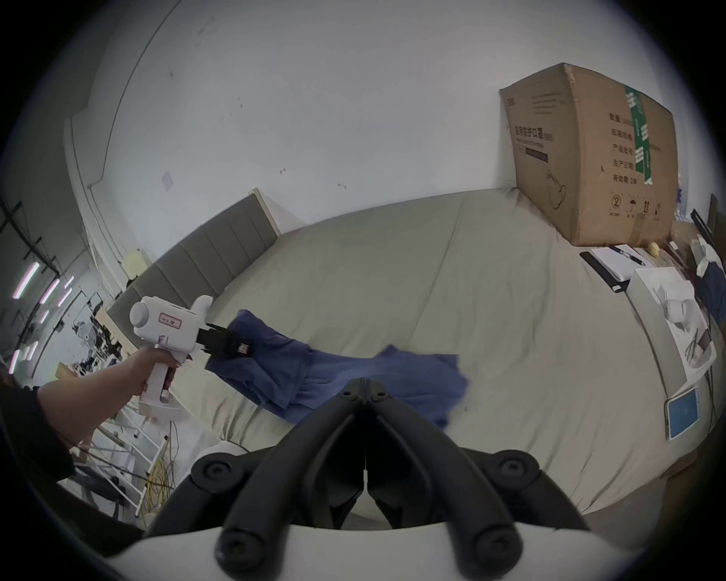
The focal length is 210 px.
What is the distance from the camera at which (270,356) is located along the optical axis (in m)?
0.38

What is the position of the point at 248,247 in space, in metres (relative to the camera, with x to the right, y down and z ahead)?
(-0.695, -0.264, 1.172)

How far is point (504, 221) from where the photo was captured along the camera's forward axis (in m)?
0.60

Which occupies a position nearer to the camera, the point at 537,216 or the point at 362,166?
the point at 537,216

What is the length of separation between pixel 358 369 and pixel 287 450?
1.058 ft

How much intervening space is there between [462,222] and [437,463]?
2.507ft

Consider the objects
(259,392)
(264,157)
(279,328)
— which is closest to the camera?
(259,392)

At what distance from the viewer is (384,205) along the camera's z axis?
3.608 feet

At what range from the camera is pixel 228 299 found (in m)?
0.87

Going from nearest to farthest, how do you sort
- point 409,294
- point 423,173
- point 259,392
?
point 259,392 → point 409,294 → point 423,173

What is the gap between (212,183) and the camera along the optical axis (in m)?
1.29

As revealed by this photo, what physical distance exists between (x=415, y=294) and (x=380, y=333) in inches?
4.93

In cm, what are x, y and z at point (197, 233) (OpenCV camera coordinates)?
(-85.2, -29.7, 87.4)

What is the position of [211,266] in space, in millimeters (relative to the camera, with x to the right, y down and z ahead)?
(-793, -129, 948)

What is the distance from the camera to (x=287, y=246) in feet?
3.69

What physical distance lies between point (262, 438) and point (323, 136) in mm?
1266

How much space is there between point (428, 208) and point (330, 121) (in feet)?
2.24

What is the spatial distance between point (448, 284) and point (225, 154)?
5.333ft

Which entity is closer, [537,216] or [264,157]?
[537,216]

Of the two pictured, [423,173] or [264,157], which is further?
[264,157]

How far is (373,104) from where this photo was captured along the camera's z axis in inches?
30.41

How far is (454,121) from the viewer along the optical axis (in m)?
0.73

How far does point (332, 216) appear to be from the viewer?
4.158 feet
